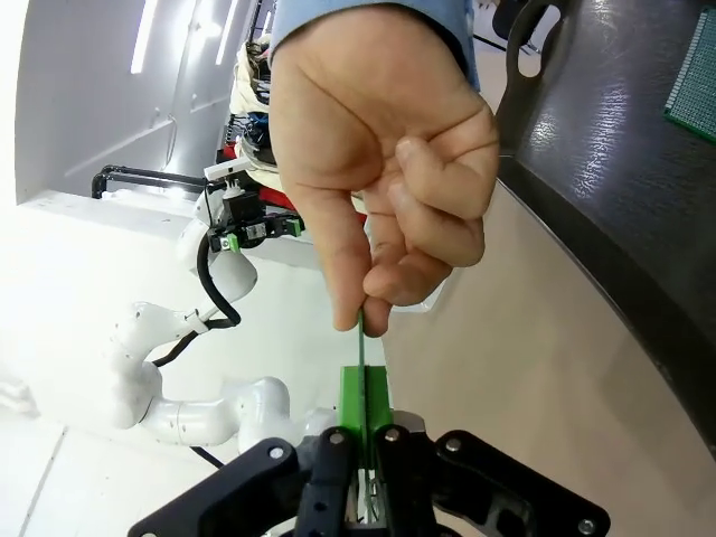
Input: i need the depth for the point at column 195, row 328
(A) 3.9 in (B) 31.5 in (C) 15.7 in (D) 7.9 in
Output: (B) 31.5 in
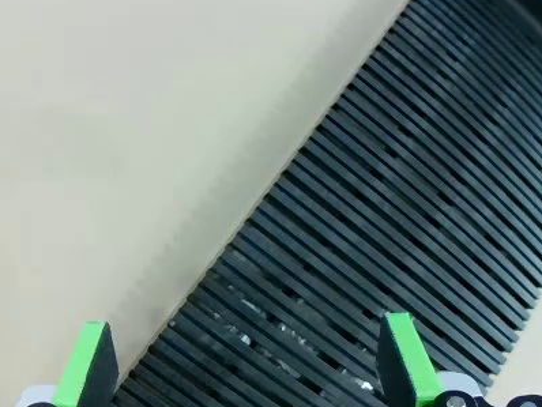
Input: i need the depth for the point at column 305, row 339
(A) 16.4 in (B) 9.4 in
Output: (B) 9.4 in
